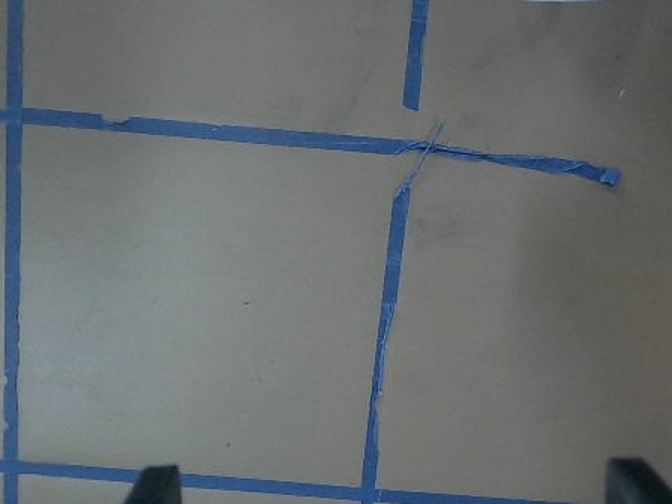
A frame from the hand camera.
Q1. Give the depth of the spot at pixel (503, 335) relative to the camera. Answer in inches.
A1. 18.0

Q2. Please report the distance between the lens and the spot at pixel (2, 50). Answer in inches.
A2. 16.4

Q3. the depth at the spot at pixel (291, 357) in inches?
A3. 18.2

